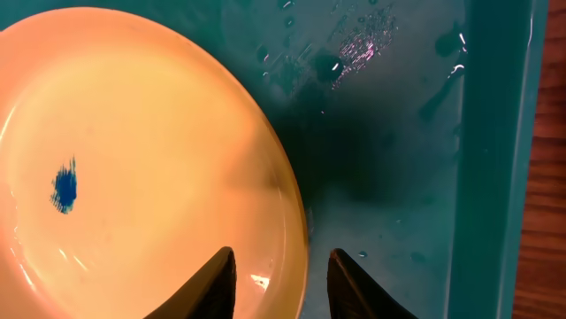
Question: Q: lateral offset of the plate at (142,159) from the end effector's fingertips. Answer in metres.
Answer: Left: 0.065 m.

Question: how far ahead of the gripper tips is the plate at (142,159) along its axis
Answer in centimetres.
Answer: 5.0 cm.

